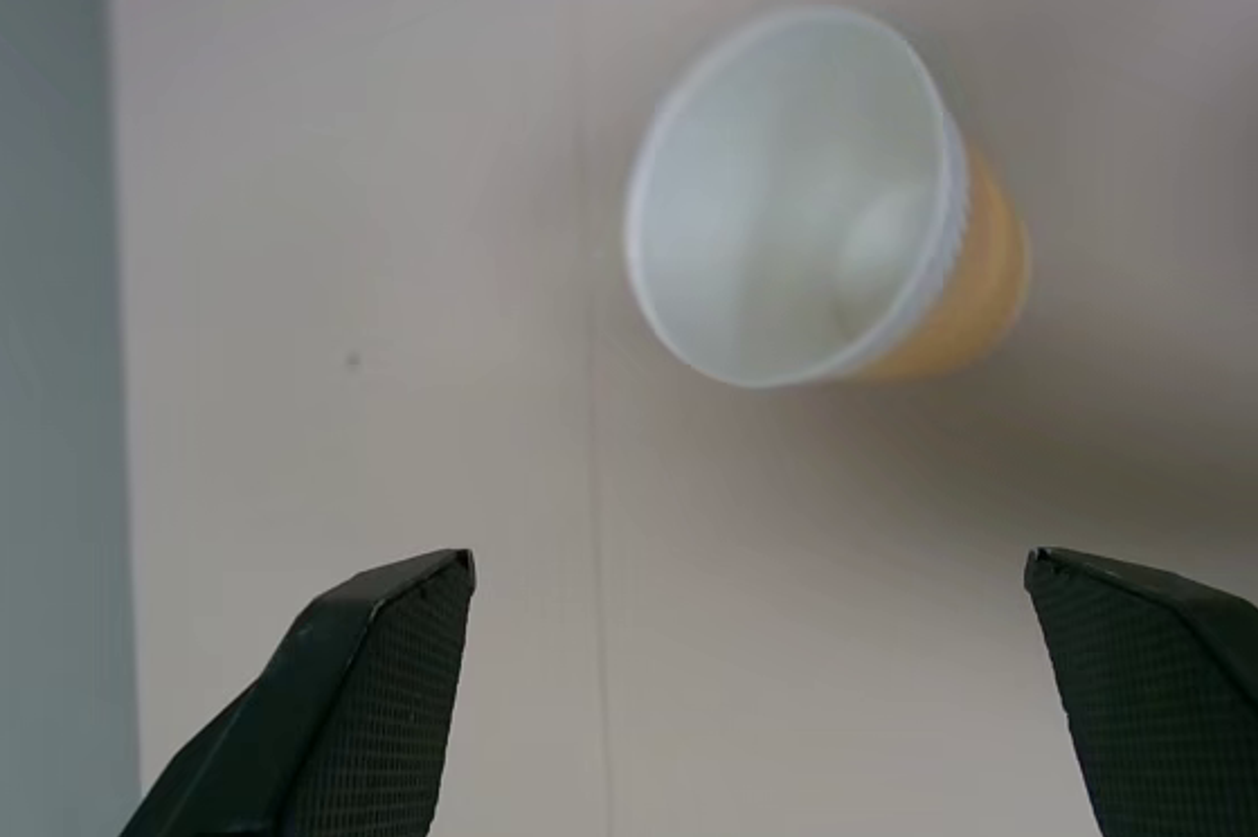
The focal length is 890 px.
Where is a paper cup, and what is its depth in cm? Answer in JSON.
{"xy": [822, 232], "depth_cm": 23.7}
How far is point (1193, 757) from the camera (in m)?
0.07
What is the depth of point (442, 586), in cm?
9.2
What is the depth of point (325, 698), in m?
0.07
